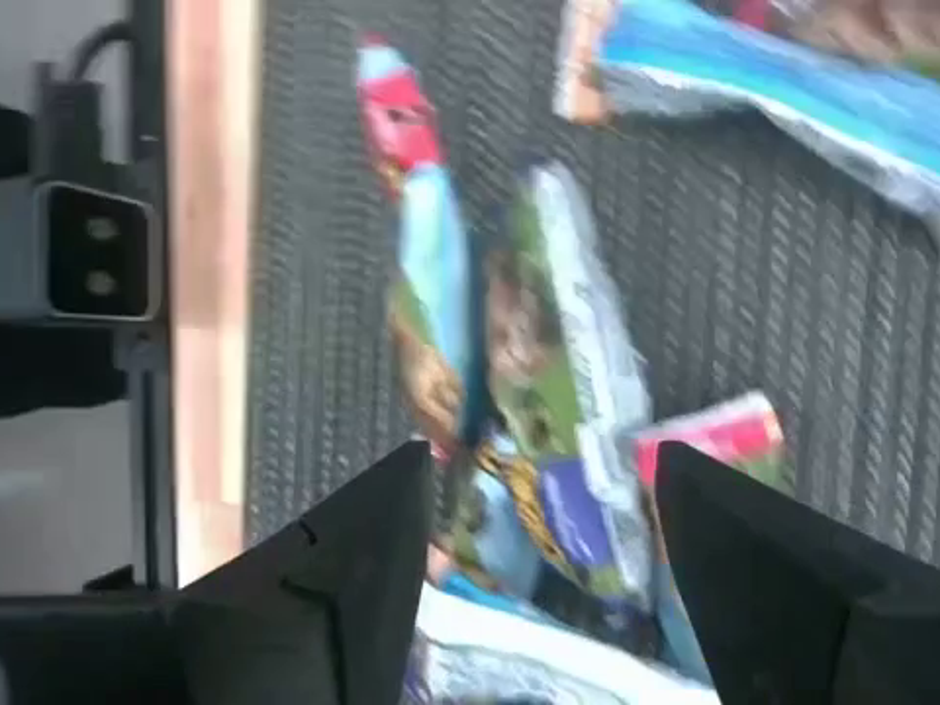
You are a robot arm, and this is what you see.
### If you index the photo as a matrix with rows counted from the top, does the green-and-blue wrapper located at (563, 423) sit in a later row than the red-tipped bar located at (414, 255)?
Yes

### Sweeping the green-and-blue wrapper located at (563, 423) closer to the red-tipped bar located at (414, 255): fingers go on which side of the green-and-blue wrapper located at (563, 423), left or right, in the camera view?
Right

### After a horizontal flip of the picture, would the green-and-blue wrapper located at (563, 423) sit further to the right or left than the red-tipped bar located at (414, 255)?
Left

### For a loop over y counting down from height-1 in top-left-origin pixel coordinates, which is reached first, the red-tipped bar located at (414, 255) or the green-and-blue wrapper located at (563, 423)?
The green-and-blue wrapper

